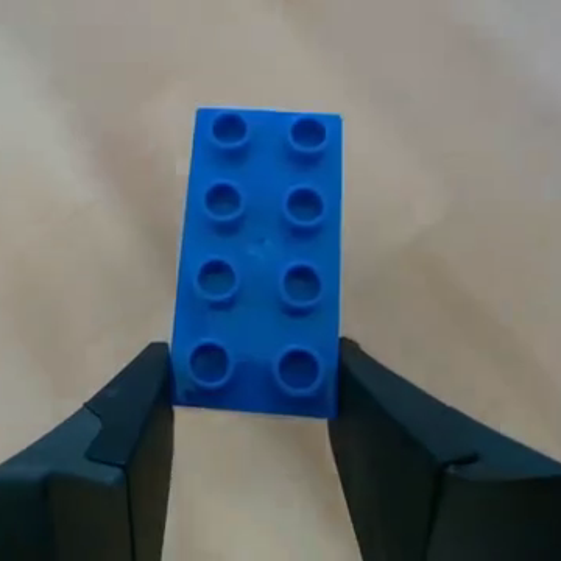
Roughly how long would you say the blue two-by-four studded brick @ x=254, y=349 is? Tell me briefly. Best guess, 6.1cm.
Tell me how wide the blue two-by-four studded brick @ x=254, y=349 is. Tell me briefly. Probably around 3.1cm.
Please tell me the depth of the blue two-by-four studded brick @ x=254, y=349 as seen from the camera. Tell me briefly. Roughly 9.4cm.
